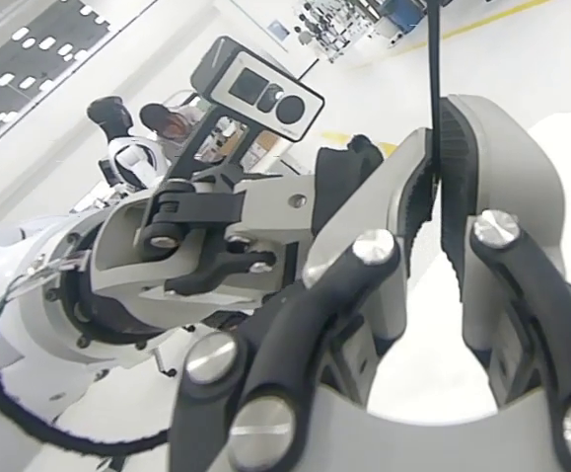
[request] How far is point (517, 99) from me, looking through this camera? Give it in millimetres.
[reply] 2063
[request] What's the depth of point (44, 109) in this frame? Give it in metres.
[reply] 7.965
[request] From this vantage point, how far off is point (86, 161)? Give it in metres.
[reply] 8.222
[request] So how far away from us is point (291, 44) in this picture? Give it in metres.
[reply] 7.527
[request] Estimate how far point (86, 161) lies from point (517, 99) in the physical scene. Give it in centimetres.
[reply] 745.7
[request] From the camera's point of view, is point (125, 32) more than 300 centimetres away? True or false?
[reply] true
